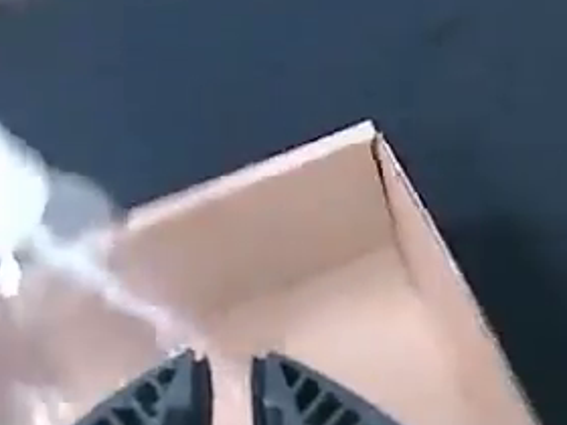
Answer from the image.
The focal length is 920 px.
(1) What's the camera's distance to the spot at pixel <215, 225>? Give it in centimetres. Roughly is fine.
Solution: About 25 centimetres from the camera.
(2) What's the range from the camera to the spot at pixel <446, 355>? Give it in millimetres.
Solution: I'd say 253 millimetres.
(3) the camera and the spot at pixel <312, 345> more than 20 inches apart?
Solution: no
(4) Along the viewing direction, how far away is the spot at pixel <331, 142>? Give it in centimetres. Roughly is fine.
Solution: About 24 centimetres from the camera.
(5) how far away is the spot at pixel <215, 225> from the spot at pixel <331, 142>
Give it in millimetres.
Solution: Close to 38 millimetres.
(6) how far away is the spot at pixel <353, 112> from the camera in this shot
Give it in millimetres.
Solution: Roughly 293 millimetres.
